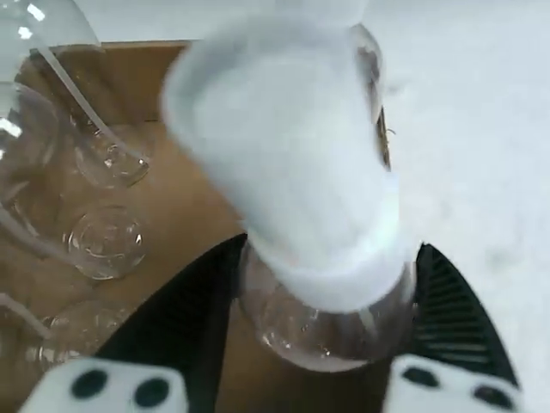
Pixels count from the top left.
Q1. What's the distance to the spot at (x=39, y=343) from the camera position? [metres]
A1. Maybe 0.164 metres.

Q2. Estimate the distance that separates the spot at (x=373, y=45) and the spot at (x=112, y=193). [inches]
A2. That's roughly 7.3 inches.

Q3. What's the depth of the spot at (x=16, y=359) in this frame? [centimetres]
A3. Roughly 15.6 centimetres.

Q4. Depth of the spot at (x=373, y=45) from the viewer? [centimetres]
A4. I'd say 25.4 centimetres.

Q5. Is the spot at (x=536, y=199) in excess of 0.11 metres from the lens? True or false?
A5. True.

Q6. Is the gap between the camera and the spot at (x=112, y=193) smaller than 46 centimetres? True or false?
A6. True.

